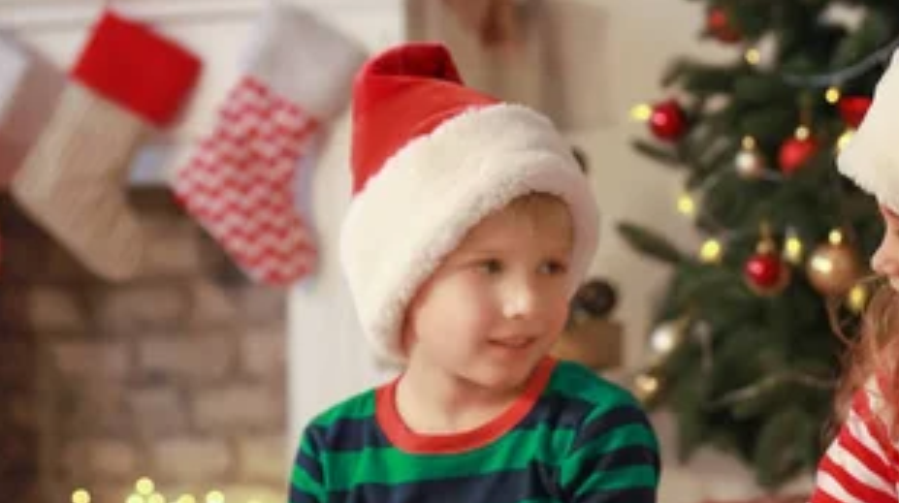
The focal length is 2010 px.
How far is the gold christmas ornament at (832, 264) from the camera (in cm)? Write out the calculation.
Edge pixels: (818, 244), (848, 293)
True size ≈ 7.7 cm
Size in pixels = √((848 - 818)² + (293 - 244)²) = 57 px
Distance from the camera = focal length · true size / size in pixels = 2010 · 7.7 / 57 = 271.5 cm
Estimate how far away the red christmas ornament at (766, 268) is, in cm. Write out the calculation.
Edge pixels: (766, 241), (766, 295)
True size ≈ 7.4 cm
Size in pixels = 295 - 241 = 54 px
Distance from the camera = focal length · true size / size in pixels = 2010 · 7.4 / 54 = 275.4 cm
